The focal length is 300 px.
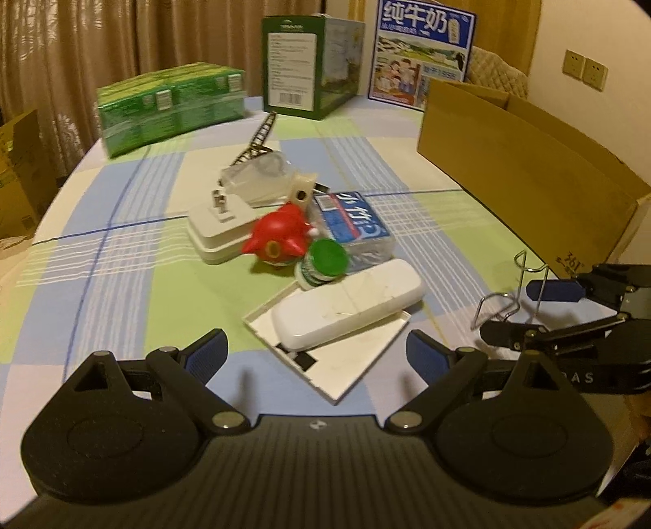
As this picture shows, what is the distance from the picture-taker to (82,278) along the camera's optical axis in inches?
9.01

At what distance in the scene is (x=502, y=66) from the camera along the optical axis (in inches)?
25.62

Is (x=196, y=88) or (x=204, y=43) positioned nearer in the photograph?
(x=196, y=88)

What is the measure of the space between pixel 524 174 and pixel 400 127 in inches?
12.55

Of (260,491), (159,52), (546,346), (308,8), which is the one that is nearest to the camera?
(260,491)

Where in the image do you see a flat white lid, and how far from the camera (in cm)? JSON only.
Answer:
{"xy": [358, 354], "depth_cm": 19.6}

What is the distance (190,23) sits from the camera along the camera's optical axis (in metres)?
0.986

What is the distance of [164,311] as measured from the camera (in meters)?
0.215

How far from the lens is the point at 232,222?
0.257m

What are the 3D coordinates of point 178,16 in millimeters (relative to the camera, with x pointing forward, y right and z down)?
(912, -619, -1077)

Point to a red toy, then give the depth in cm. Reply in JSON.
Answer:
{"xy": [281, 240], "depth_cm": 23.1}

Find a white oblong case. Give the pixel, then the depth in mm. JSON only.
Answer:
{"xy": [346, 309], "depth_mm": 202}

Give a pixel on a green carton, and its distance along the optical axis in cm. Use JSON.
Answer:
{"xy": [305, 56], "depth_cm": 44.7}

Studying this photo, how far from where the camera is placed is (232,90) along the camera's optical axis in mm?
464

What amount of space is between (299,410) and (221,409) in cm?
12.0

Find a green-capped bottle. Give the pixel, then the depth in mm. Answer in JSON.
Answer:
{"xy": [326, 261], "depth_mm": 215}

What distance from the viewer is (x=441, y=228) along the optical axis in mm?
314

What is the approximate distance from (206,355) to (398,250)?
21.5 cm

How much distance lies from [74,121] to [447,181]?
1.692 m

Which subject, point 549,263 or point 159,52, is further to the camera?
point 159,52

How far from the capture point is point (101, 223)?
0.288m

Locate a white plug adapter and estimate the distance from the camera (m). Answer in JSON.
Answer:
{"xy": [220, 231], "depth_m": 0.247}

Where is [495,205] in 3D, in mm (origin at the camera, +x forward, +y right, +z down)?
(335, 225, -68)
